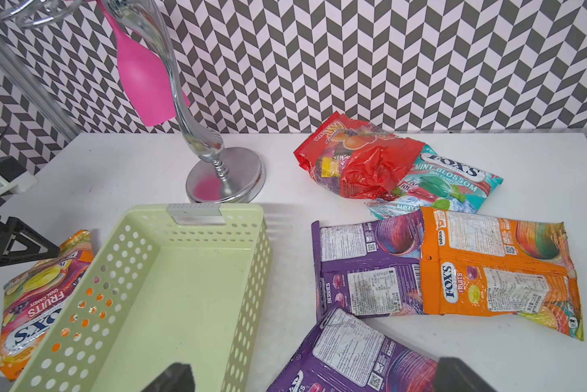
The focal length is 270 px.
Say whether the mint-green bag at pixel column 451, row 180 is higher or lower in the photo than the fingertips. In the photo, the mint-green bag at pixel column 451, row 180 appears higher than the fingertips.
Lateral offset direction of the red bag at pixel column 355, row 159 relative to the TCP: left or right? That's right.
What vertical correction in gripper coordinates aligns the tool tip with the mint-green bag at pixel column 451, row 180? Move 5.0 centimeters down.
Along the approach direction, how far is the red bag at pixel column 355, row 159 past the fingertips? Estimated 34.0 centimeters.
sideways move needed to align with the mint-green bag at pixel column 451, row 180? Looks like 23.3 centimeters to the right.
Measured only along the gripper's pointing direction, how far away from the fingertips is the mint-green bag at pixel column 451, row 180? The mint-green bag at pixel column 451, row 180 is 32.5 centimeters ahead.
